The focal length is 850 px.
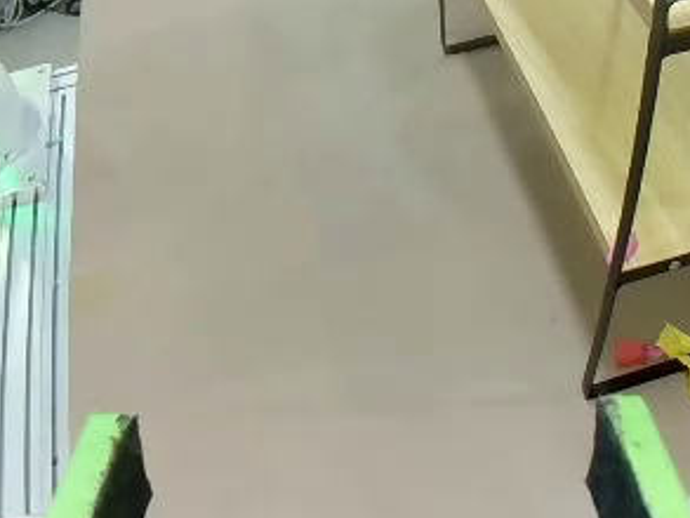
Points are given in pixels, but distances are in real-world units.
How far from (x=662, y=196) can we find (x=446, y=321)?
0.216m

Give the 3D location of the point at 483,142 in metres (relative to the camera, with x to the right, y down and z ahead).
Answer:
(0.128, -0.106, 0.767)

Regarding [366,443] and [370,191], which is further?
[370,191]

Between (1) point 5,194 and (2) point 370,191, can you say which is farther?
(1) point 5,194

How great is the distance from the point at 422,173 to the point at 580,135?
0.227 m

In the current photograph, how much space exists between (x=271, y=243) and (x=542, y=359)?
0.251 meters

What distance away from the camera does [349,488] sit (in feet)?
1.951

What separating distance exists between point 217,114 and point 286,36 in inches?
5.00

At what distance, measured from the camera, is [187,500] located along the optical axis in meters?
0.605

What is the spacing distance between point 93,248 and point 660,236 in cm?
49.7

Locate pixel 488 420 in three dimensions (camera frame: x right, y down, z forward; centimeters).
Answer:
(10.5, 11.9, 61.0)

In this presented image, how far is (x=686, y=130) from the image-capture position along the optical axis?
1.747 ft

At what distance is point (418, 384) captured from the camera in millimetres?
636

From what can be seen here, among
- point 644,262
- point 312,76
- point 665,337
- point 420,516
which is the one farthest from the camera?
point 312,76

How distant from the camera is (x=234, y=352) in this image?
2.205 feet

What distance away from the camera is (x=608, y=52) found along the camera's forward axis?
0.585 meters

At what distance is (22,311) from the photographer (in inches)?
35.36

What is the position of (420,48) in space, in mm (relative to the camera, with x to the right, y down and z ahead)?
(78, -215, 850)

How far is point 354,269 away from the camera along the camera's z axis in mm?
703

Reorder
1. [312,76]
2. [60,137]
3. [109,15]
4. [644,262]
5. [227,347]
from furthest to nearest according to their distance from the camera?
[60,137]
[109,15]
[312,76]
[227,347]
[644,262]

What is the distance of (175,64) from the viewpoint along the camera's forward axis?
34.79 inches

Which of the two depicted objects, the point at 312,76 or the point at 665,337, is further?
the point at 312,76

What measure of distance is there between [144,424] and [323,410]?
0.461 ft
